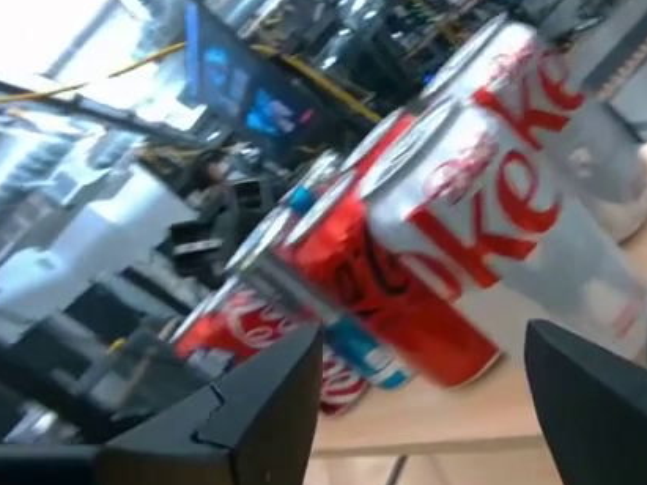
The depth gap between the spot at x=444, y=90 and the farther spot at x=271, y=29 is 3.965 meters.
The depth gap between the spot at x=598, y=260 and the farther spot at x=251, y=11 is 4.000 meters.
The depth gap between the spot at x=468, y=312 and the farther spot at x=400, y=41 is 3.786 meters.
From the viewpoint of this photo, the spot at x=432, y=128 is 0.180 meters away.
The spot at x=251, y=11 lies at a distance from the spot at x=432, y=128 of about 4.430 meters.
